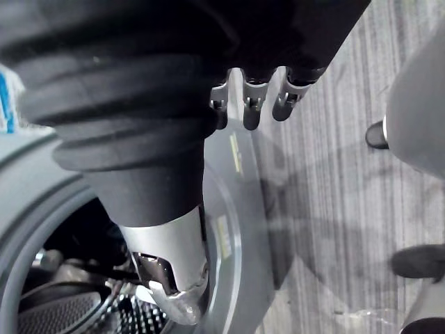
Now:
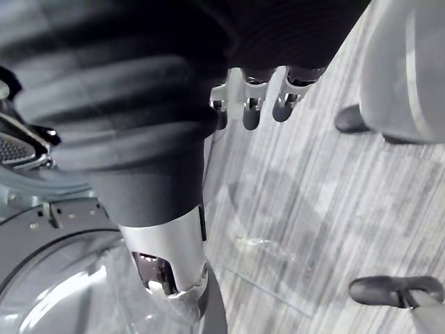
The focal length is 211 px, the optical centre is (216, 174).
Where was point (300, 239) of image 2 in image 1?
[410, 291]
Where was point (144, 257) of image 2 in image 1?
on the gripper
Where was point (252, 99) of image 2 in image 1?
on the gripper
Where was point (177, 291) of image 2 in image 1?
on the gripper
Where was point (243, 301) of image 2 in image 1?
out of view
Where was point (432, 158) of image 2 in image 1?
out of view
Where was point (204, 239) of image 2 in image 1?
on the gripper
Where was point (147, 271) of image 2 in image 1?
on the gripper
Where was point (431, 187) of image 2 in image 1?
out of view
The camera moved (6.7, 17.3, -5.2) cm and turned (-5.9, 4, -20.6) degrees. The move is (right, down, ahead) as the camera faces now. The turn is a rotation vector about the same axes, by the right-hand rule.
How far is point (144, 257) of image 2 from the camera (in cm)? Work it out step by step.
Match in image 1: it moves with the camera, so can't triangulate
Estimated depth ~ 6.1 cm
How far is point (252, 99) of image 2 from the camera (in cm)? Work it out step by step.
Match in image 1: it moves with the camera, so can't triangulate
Estimated depth ~ 16.1 cm
